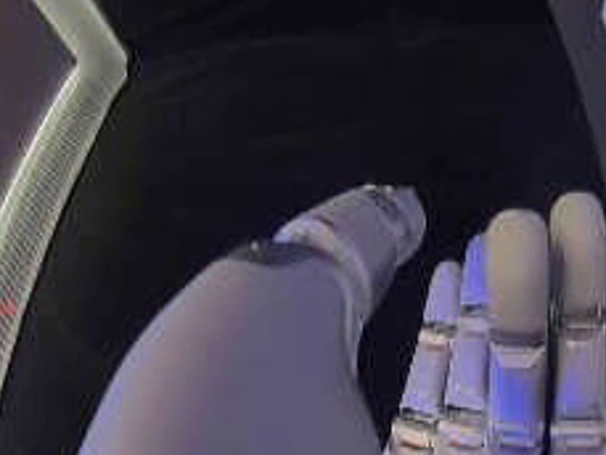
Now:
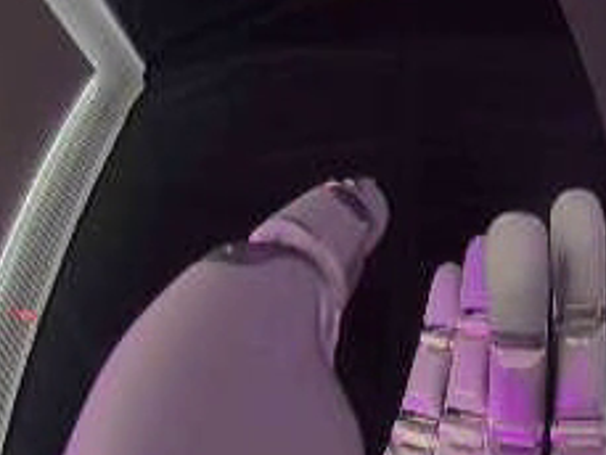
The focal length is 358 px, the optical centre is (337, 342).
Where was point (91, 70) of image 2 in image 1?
[72, 61]
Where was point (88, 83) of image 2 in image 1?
[70, 74]
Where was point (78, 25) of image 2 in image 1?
[59, 17]
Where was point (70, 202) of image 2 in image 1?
[52, 196]
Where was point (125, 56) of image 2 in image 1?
[107, 47]
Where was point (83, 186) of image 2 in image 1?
[65, 180]
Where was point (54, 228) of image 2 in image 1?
[36, 224]
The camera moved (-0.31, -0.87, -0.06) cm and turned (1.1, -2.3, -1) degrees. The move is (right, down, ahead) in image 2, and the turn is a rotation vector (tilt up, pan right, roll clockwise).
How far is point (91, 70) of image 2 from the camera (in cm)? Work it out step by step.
Match in image 1: (72, 61)
Lens distortion: too large to triangulate
Estimated depth ≈ 121.2 cm
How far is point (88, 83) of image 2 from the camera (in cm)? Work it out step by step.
Match in image 1: (70, 74)
Lens distortion: too large to triangulate
Estimated depth ≈ 120.7 cm
